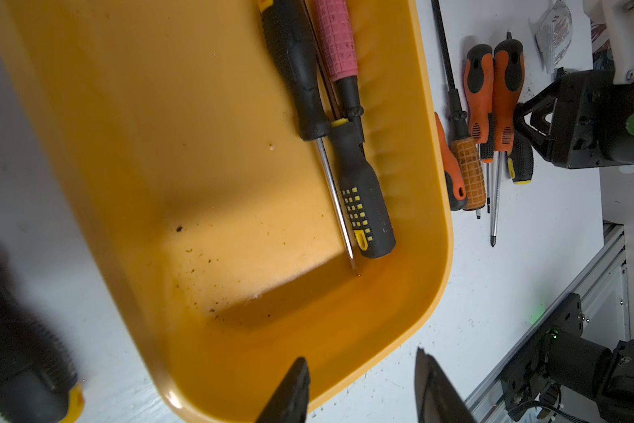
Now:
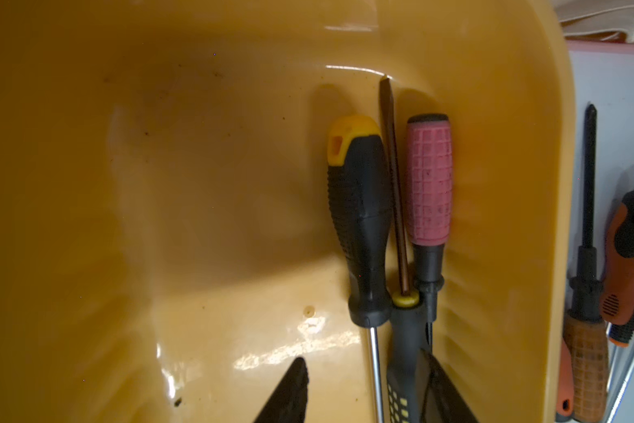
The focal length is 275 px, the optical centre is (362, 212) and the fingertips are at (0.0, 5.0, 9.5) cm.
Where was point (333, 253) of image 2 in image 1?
[278, 96]
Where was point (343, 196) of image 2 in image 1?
[277, 30]
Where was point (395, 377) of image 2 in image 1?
[344, 176]
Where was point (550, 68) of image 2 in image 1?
out of view
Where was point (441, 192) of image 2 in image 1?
[345, 32]
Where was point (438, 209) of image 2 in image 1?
[346, 45]
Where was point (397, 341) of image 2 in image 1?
[339, 152]
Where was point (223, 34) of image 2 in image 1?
out of view
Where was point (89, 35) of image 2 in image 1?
out of view
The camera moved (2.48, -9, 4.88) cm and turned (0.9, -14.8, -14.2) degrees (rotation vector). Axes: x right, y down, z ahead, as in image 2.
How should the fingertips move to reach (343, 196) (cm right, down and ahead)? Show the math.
Same point in image 1: (277, 30)
Lens distortion: small, but non-square pixels can throw off triangulation
Estimated depth ≈ 11.1 cm
Right of the camera = (x − centre x) × depth ÷ focal length = (343 − 362) × 11.1 ÷ 275 = -0.8 cm
Down from the camera = (y − centre y) × depth ÷ focal length = (196 − 212) × 11.1 ÷ 275 = -0.6 cm
Offset = (right, down, depth) − fingertips = (-0.8, -0.6, 11.1) − (0.0, 5.0, 9.5) = (-0.8, -5.6, 1.6) cm
Between the fingers? no
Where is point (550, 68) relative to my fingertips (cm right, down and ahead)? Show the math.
Same point in image 1: out of view, so can't triangulate
Estimated depth ≈ 7.7 cm
Right of the camera ≈ 5.3 cm
Down from the camera ≈ -3.8 cm
Offset = (right, down, depth) − fingertips = (5.3, -3.8, 7.7) − (0.0, 5.0, 9.5) = (5.3, -8.8, -1.8) cm
Between the fingers? no
